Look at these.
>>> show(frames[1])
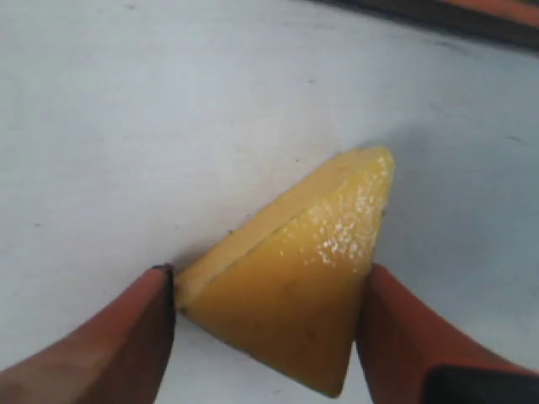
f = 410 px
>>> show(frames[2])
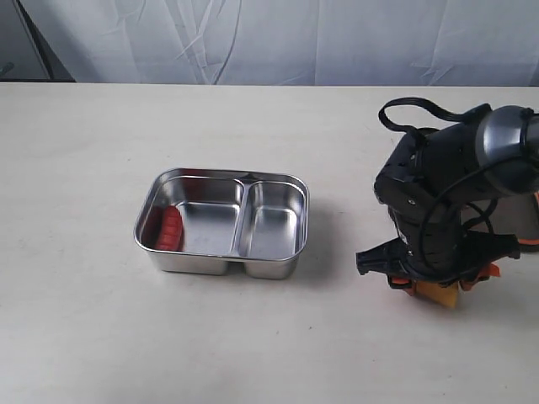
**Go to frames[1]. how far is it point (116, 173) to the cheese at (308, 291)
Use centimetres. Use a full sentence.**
A straight line from point (116, 173) to the cheese at (308, 291) would be 6.0 cm long.

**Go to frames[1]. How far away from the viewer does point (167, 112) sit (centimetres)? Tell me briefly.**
The image puts point (167, 112) at a depth of 11.4 cm.

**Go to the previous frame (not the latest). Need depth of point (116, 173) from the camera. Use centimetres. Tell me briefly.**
Point (116, 173) appears at a camera distance of 11.3 cm.

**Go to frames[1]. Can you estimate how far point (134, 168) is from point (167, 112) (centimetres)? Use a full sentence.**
A string stretched from point (167, 112) to point (134, 168) would measure 1.8 cm.

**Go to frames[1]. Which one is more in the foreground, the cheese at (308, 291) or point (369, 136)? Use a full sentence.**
Between the cheese at (308, 291) and point (369, 136), the one that comes first in depth is the cheese at (308, 291).

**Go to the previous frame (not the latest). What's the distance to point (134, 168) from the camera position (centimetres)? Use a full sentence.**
The estimated depth of point (134, 168) from the camera is 11.5 cm.

